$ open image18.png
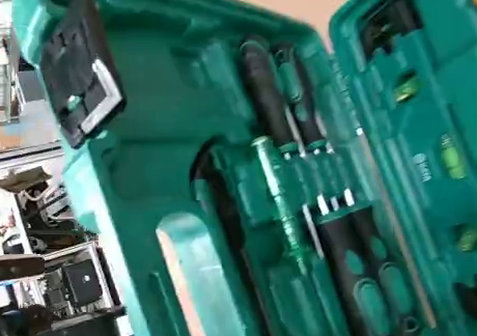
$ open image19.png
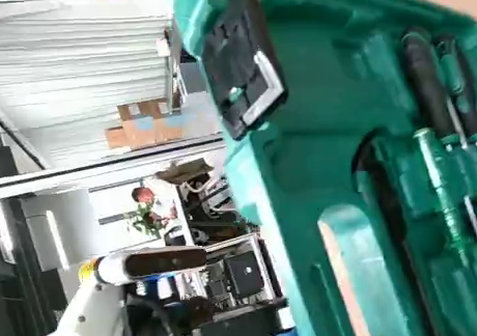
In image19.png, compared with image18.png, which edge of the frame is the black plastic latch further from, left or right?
Left
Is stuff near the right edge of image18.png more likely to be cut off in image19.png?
Yes
